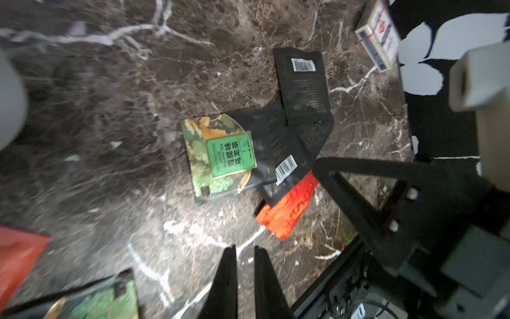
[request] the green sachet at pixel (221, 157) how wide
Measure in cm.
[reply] 8.9 centimetres
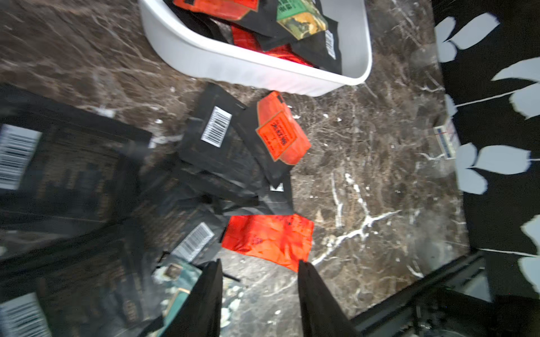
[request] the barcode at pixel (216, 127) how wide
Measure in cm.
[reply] 1.7 centimetres
